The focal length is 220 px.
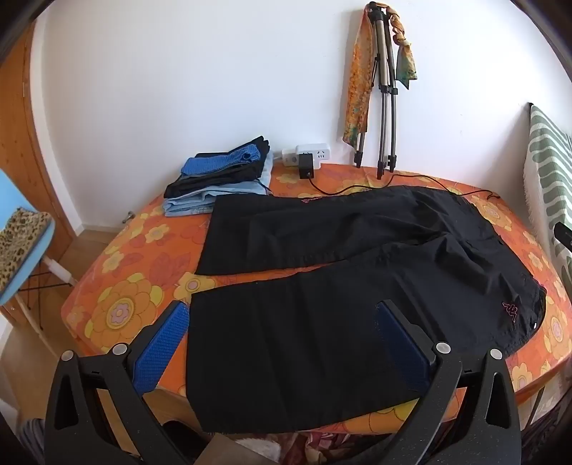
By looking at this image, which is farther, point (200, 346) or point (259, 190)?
point (259, 190)

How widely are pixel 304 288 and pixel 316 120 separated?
485 millimetres

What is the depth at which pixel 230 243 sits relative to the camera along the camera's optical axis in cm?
36.0

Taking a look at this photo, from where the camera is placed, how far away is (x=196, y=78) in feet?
1.631

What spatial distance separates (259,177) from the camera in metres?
0.490

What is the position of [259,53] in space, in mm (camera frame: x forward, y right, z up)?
(441, -61, 503)

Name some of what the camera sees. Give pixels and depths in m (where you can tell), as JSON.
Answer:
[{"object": "small pink logo", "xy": [510, 310]}, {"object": "orange flowered table", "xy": [122, 308], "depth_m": 0.269}, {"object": "adapter", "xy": [307, 157], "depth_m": 0.538}, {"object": "blue chair", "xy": [40, 243]}]

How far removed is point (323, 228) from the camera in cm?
37.6

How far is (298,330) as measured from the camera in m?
0.233

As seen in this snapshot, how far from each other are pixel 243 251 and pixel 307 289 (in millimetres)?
123

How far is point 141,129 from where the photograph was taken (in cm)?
61.5

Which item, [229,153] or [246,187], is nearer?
[246,187]

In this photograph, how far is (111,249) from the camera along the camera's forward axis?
15.68 inches

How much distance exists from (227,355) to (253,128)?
58.9 centimetres

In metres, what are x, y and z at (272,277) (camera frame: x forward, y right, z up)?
(0.302, -0.012, -0.056)

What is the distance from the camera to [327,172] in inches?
22.62

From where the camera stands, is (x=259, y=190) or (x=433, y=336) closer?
(x=433, y=336)

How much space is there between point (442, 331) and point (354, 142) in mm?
514
